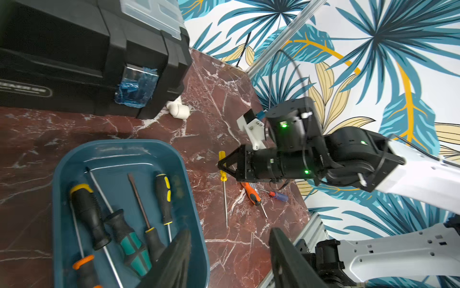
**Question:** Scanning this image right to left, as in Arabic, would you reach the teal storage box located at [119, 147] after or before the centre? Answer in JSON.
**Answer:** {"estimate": "after"}

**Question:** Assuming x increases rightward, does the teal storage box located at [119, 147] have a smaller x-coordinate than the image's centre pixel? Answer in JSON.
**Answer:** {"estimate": "yes"}

